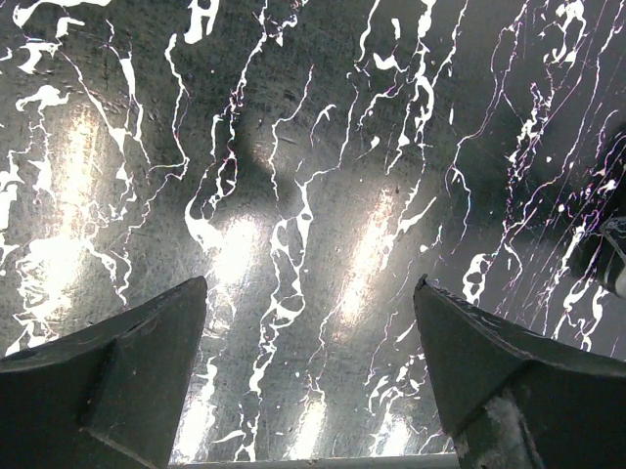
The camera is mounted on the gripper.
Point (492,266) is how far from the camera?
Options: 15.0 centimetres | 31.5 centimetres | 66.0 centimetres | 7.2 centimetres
31.5 centimetres

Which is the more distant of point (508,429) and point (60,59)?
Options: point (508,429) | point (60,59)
point (60,59)

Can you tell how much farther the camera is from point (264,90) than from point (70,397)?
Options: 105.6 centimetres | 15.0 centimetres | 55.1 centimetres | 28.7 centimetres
15.0 centimetres

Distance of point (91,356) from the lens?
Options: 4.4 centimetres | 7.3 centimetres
7.3 centimetres

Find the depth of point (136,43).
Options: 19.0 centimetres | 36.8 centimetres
19.0 centimetres

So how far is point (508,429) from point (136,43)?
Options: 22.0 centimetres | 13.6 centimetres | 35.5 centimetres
22.0 centimetres

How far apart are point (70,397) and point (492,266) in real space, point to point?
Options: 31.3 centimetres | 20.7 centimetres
31.3 centimetres

